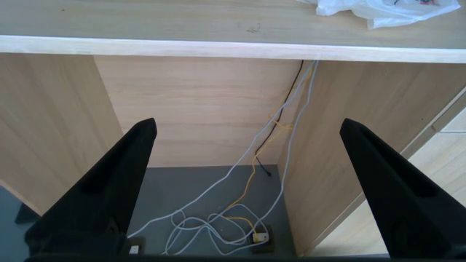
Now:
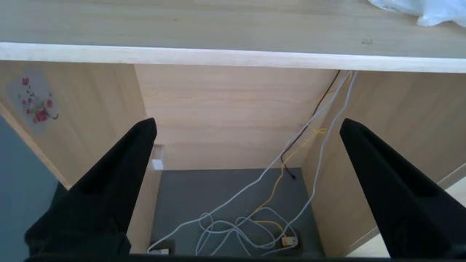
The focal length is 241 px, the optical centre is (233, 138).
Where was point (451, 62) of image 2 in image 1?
[331, 46]
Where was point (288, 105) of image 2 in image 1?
[255, 100]
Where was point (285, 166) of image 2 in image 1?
[260, 163]
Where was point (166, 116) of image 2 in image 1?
[134, 113]
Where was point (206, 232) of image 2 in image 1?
[177, 229]
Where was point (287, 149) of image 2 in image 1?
[261, 146]
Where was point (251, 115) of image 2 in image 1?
[219, 111]
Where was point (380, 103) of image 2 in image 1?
[335, 97]
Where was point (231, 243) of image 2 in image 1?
[201, 239]
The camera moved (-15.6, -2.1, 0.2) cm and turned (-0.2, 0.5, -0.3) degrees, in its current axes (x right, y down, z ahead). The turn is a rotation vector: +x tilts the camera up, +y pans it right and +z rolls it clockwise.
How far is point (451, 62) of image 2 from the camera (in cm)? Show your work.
Match in image 1: (331, 46)
Lens distortion: small
Without the rotation = (331, 46) rotated by (0.2, -0.5, 0.3) degrees = (329, 46)
Disparity in x = 329 - 451 = -122 px
Pixels from centre = 329 - 233 = 96 px
Depth = (focal length * move right - pixels from centre * move ahead) / disparity = (241 * (-15.6) - 96 * 0.2) / (-122) = (-3759.6 - 19.2) / (-122) = -3778.8 / (-122) = 31.0 cm
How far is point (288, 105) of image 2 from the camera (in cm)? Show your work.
Match in image 1: (255, 100)
Lens distortion: small
Without the rotation = (255, 100) rotated by (0.2, -0.5, 0.3) degrees = (253, 99)
Disparity in x = 253 - 288 = -35 px
Pixels from centre = 253 - 233 = 20 px
Depth = (focal length * move right - pixels from centre * move ahead) / disparity = (241 * (-15.6) - 20 * 0.2) / (-35) = (-3759.6 - 4) / (-35) = -3763.6 / (-35) = 107.5 cm
